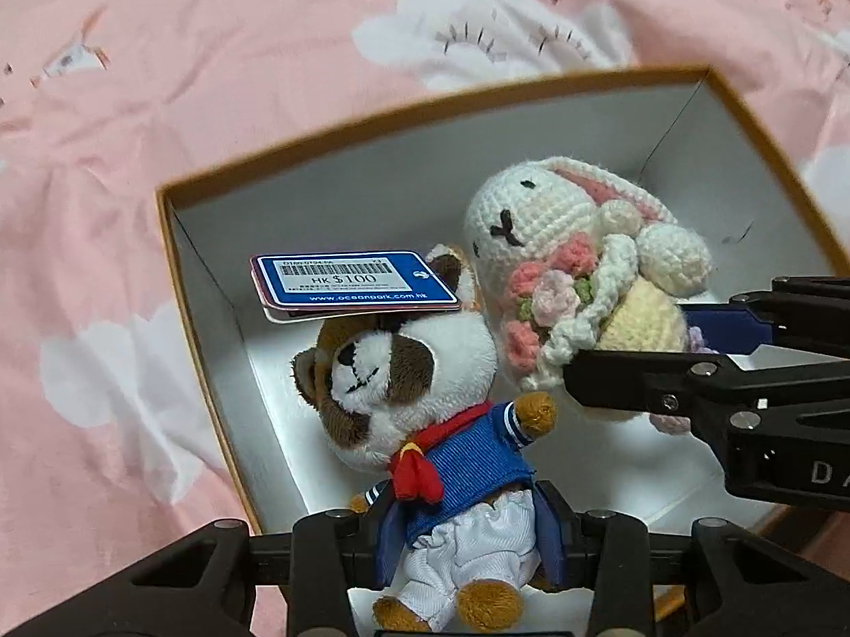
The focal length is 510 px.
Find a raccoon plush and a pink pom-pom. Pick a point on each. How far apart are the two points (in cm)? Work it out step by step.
Raccoon plush: at (396, 388), depth ≈ 14.8 cm
Pink pom-pom: at (521, 342), depth ≈ 15.2 cm
Offset across the image ≈ 3.9 cm
Depth offset = 15.2 - 14.8 = 0.4 cm
Straight-line distance = sqrt(offset across the image^2 + depth offset^2) = sqrt(3.9^2 + 0.4^2) = 3.9 cm
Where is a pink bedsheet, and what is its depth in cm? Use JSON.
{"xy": [138, 52], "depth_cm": 29.8}
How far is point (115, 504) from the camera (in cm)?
17.7
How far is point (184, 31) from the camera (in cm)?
31.1
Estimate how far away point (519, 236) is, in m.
0.157
